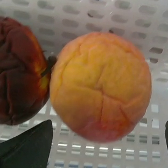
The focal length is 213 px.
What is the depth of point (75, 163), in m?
0.16
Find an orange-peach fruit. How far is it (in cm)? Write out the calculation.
Position in the image: (102, 85)
Edge pixels: (77, 133), (124, 39)
Apparent size = sqrt((124 - 77)**2 + (133 - 39)**2) = 105 px
Actual size ~ 6.1 cm
Depth = focal length * actual size / apparent size = 213 * 6.1 / 105 = 12.4 cm
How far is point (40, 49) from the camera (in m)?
0.13
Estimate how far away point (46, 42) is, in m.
0.15
